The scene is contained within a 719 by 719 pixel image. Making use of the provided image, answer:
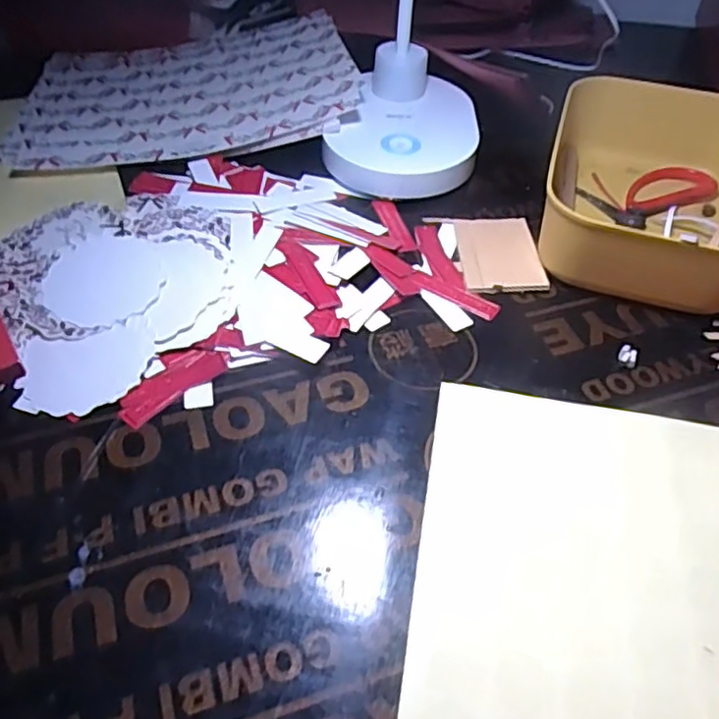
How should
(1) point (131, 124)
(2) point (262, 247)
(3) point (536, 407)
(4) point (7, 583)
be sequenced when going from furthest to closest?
(1) point (131, 124), (2) point (262, 247), (3) point (536, 407), (4) point (7, 583)

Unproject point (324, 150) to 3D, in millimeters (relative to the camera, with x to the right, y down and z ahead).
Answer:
(-26, -157, 485)

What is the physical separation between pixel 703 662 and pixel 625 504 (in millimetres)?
78

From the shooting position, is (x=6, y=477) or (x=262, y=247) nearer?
(x=6, y=477)

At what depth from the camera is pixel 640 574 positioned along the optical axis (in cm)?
29.0

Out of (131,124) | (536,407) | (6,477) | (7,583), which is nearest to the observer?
(7,583)

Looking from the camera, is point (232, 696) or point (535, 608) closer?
point (232, 696)

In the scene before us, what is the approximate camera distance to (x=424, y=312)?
39.2 centimetres

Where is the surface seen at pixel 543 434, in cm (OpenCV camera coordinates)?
(9.8, 4.0, 34.2)

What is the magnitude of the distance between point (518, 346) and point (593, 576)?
0.138 meters

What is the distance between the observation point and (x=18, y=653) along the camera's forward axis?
25.2 cm

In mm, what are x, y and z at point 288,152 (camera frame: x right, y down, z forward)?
(-55, -158, 491)

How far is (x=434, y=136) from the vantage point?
487 millimetres

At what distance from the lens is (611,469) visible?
331mm

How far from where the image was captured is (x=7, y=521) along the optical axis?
289 mm

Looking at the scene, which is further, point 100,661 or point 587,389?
point 587,389

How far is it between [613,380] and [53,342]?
317mm

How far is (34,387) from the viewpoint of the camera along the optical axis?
1.132 feet

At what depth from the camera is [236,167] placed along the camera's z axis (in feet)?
1.599

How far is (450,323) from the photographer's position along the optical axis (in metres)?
0.387

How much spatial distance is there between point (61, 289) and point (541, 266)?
0.299 metres

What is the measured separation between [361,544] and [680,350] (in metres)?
0.227

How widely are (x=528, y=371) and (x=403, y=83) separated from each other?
0.286 m
